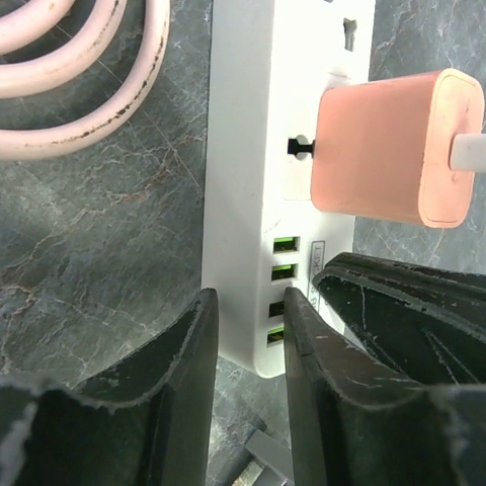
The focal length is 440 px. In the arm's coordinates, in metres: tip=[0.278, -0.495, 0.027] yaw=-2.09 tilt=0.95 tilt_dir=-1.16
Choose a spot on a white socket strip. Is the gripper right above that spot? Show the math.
White socket strip: at (263, 61)
Spot straight below the gripper: (248, 299)
Offset right in the picture ≈ -0.001 m
Offset up in the picture ≈ 0.075 m
Picture right, in the arm's axes = (cos(yaw), sin(yaw)) = (cos(-2.09), sin(-2.09)) = (-0.496, -0.868)
Picture up, in the arm's axes = (-sin(yaw), cos(yaw)) = (0.868, -0.496)
Move = offset right · picture right + offset up · picture up = -0.001 · (-0.496, -0.868) + 0.075 · (0.868, -0.496) = (0.066, -0.036) m
Target = tip + move = (0.278, -0.495) + (0.066, -0.036) = (0.344, -0.531) m
Length of the move = √(0.066² + (-0.036)²) = 0.075 m
Lined up (within 0.02 m)? 0.075 ≥ 0.02, so no
